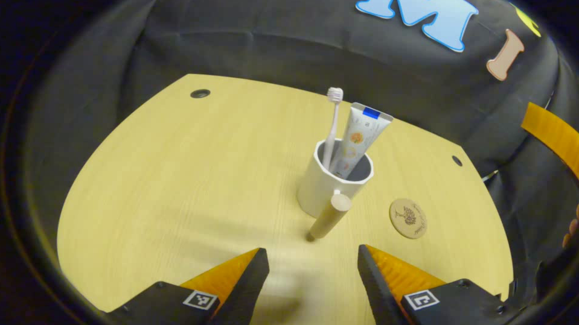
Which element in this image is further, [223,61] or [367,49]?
[223,61]

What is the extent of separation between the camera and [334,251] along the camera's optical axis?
251mm

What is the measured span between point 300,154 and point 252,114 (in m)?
0.181

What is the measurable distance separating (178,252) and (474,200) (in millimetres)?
772

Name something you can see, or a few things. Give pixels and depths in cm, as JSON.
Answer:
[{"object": "round coaster", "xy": [407, 217], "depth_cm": 31.6}, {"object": "pale wood table", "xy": [182, 179], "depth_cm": 29.6}, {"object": "white cup", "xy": [321, 187], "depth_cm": 24.2}]

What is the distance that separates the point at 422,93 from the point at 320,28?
1.449ft

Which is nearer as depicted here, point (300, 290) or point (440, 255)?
point (300, 290)

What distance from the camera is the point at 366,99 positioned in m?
0.622

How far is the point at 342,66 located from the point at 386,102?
22.4 cm

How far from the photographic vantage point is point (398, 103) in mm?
598

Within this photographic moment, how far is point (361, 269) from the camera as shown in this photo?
12.1 cm

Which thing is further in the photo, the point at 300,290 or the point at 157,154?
the point at 157,154

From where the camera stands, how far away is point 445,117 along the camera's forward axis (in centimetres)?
56.6

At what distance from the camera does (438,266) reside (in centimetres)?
23.8

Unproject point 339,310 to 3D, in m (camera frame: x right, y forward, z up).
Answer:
(0.059, 0.180, -0.226)

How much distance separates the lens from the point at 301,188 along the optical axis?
290 mm

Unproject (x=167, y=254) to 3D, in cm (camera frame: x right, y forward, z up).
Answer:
(-17.5, 19.9, -13.8)

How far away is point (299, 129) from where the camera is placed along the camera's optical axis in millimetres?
454
